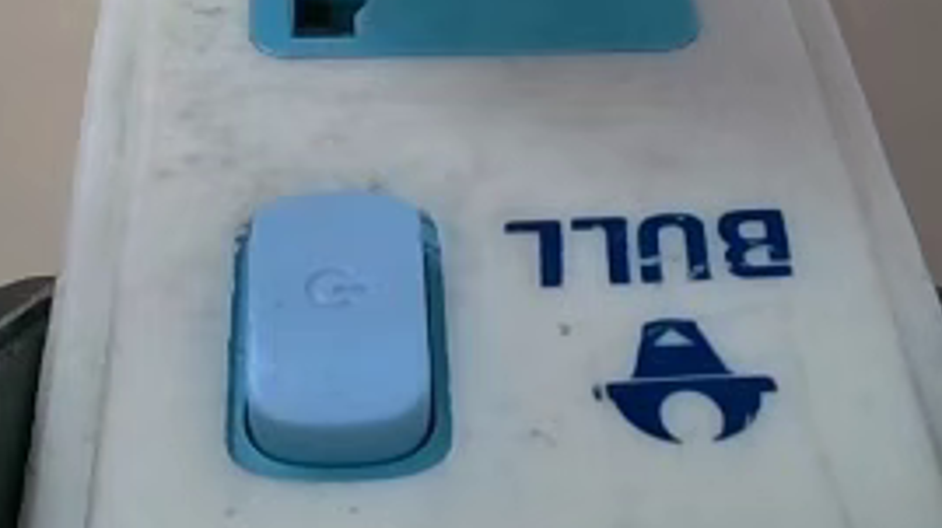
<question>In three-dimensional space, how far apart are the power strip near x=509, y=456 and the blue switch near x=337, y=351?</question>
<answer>about 11mm</answer>
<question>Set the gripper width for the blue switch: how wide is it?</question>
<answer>about 11mm</answer>
